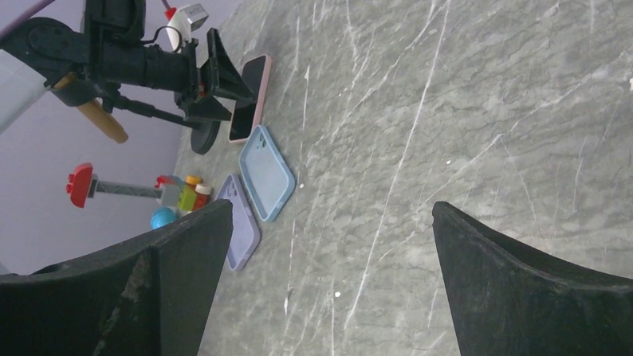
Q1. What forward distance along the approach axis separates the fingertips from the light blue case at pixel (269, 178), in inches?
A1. Something like 9 in.

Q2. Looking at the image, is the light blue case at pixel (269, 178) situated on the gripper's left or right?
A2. My answer: left.

